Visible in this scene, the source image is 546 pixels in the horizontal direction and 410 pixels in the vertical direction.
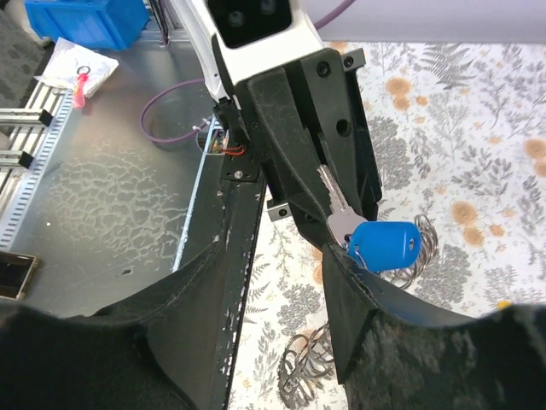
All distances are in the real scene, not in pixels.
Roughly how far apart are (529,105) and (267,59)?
638 mm

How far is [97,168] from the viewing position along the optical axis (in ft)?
2.205

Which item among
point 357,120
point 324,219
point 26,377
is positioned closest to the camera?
point 26,377

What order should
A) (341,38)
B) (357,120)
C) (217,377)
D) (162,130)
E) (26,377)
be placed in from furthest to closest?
(341,38), (162,130), (217,377), (357,120), (26,377)

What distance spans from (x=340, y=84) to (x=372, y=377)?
14.5 centimetres

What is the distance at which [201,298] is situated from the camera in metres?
0.098

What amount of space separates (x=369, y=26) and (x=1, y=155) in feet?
2.724

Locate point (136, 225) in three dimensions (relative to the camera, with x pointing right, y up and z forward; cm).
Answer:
(-25.7, -3.1, 61.1)

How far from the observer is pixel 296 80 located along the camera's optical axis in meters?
0.183

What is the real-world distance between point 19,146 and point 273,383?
722 mm

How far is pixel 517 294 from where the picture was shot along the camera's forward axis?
48.9 centimetres

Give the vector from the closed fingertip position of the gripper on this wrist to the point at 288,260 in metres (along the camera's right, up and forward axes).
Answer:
(0.022, -0.067, 0.403)

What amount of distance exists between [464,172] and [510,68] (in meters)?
0.254

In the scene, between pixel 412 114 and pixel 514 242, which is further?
pixel 412 114

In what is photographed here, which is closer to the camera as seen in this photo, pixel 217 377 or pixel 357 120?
pixel 357 120

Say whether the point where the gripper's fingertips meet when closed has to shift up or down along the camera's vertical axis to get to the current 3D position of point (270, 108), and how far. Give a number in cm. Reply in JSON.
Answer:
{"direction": "up", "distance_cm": 7.2}

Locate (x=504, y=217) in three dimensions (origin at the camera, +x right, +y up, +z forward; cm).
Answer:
(36.9, -1.4, 53.4)

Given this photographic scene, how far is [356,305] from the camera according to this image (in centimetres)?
8.7

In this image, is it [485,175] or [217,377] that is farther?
[485,175]

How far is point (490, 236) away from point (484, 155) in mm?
149

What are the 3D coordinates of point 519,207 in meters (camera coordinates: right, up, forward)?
(0.395, 0.001, 0.536)

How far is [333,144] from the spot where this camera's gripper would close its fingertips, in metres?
0.065

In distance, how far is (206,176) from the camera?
24.84 inches

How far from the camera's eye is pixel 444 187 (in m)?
0.566

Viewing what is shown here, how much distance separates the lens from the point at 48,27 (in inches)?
30.28

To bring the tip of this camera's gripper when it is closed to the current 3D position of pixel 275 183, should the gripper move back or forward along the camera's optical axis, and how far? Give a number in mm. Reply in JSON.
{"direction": "forward", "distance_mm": 77}

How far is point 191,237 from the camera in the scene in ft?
1.925
